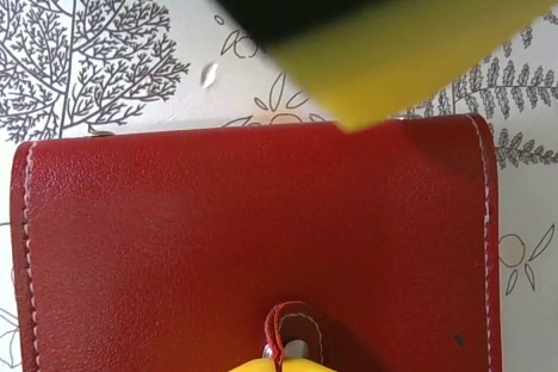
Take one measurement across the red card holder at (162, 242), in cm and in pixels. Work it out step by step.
True size: about 10.9 cm
Edge pixels: (19, 318), (497, 280)
Size in the image = sqrt((497 - 19)^2 + (318 - 280)^2) = 480 px
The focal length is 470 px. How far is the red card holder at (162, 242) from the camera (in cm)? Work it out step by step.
Distance from the camera = focal length * true size / size in the image = 470 * 10.9 / 480 = 10.7 cm
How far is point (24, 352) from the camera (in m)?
0.103
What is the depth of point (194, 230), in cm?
10.3
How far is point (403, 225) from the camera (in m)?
0.105
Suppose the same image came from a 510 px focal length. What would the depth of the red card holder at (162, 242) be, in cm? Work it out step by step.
Distance from the camera = focal length * true size / size in the image = 510 * 10.9 / 480 = 11.6 cm
